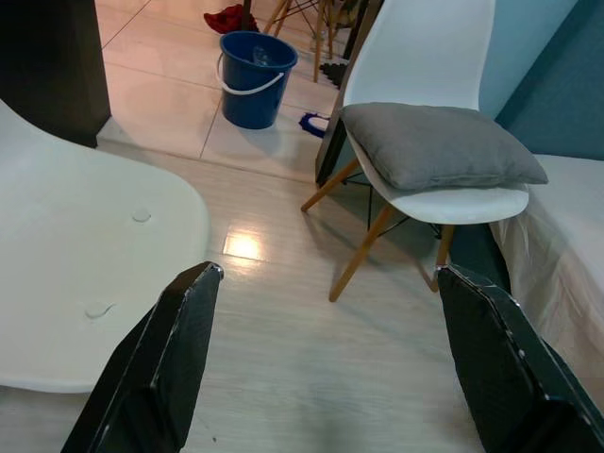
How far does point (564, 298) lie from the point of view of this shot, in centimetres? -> 84.5 cm.
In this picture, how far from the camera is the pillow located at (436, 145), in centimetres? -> 78.7 cm.
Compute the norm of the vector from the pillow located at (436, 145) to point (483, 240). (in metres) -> 0.491 m.
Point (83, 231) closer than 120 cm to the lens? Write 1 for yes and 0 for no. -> 1
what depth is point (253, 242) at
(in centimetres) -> 115.5 cm.
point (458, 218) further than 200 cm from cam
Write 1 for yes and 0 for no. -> 0
